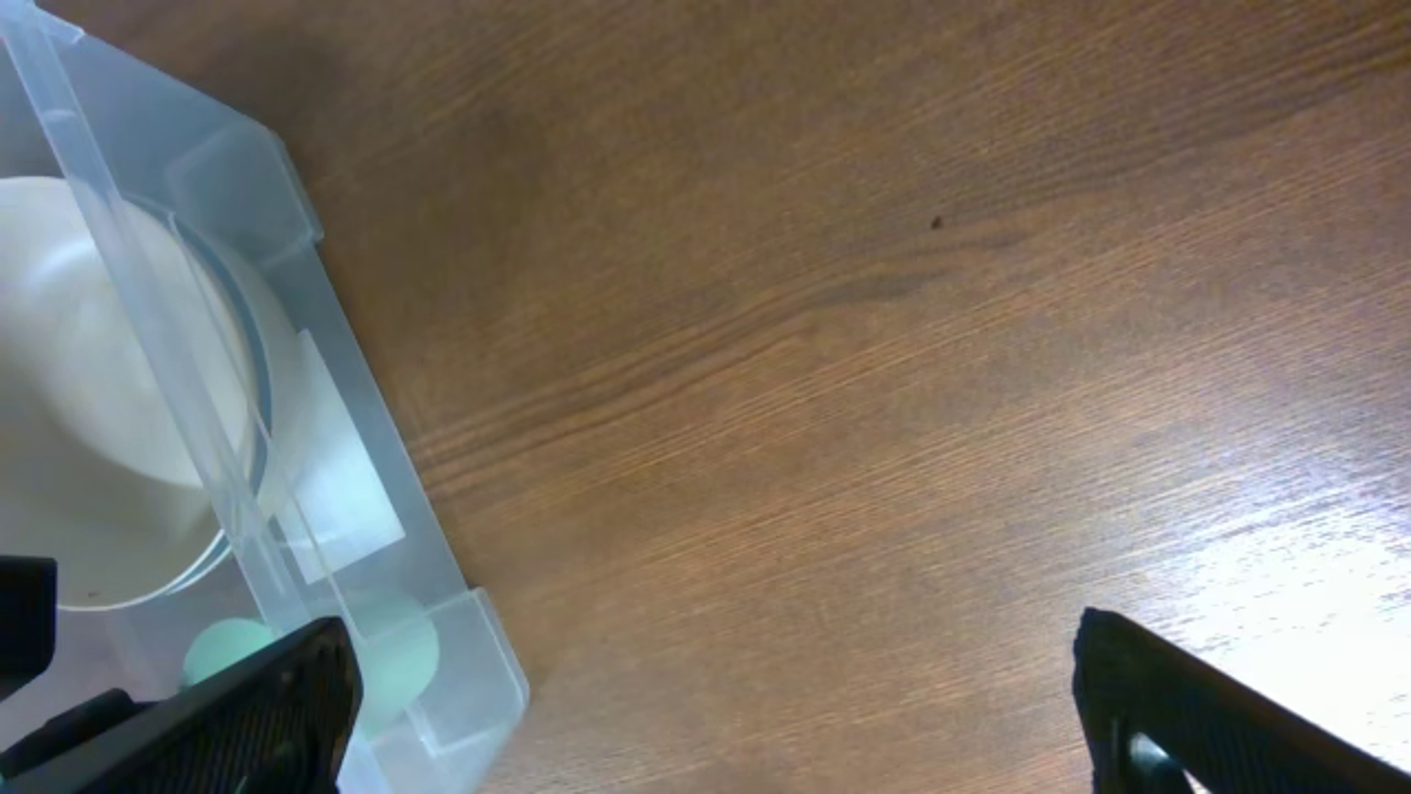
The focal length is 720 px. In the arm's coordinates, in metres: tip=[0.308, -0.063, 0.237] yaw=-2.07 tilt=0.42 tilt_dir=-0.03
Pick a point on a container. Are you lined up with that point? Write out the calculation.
Container: at (252, 387)
Spot straight below the gripper: (806, 441)
Gap right in the image ≈ -0.243 m
Gap up in the image ≈ 0.026 m
Image right, in the arm's axes = (cos(yaw), sin(yaw)) = (cos(-2.07), sin(-2.07)) = (-0.479, -0.878)
Image up, in the arm's axes = (-sin(yaw), cos(yaw)) = (0.878, -0.479)
Move = gap right · image right + gap up · image up = -0.243 · (-0.479, -0.878) + 0.026 · (0.878, -0.479) = (0.139, 0.201) m
New position = tip + move = (0.308, -0.063) + (0.139, 0.201) = (0.447, 0.138) m
Distance to move = √(0.139² + 0.201²) = 0.244 m
Lined up (within 0.02 m)? 0.244 ≥ 0.02, so no
